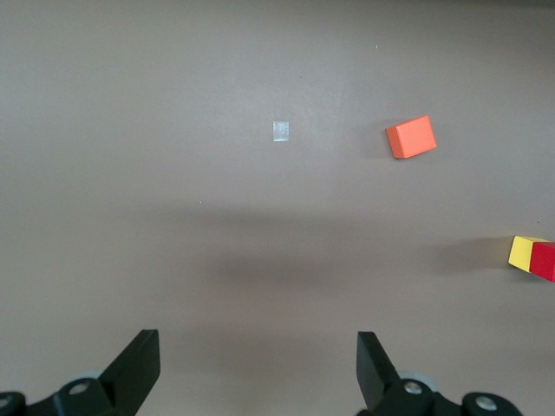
Q: How far must the arm move sideways so the gripper is aligned with the orange-red cube @ 411,138?
A. right by 202 mm B. left by 202 mm
A: A
Q: Need depth of the orange-red cube @ 411,138 from the camera.
A. 706 mm B. 340 mm C. 490 mm D. 1016 mm
A: C
Q: How far should the fingers shift up or down, in the wrist frame, to be in line with the orange-red cube @ 411,138?
A. down by 141 mm B. up by 141 mm
A: B
